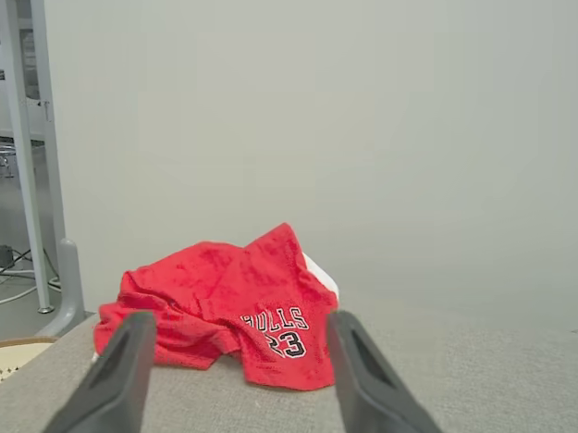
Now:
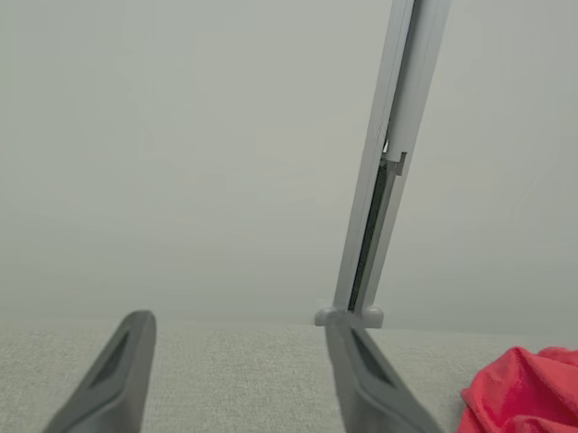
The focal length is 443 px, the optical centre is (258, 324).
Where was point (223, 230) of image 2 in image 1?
[482, 240]
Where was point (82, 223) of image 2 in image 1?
[352, 223]
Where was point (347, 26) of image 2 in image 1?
out of view
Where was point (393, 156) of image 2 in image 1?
out of view
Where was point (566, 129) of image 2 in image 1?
out of view
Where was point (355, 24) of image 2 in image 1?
out of view
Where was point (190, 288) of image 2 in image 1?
[437, 291]
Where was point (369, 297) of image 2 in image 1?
out of view
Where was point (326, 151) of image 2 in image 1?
out of view
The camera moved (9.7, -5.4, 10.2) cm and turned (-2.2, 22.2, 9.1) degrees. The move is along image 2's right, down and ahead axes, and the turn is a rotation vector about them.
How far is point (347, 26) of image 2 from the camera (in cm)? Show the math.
Match in image 1: out of view, so can't triangulate
Depth by eye ≈ 57.6 cm
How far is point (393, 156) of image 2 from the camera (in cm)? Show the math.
Match in image 1: out of view, so can't triangulate
Depth by eye ≈ 67.5 cm
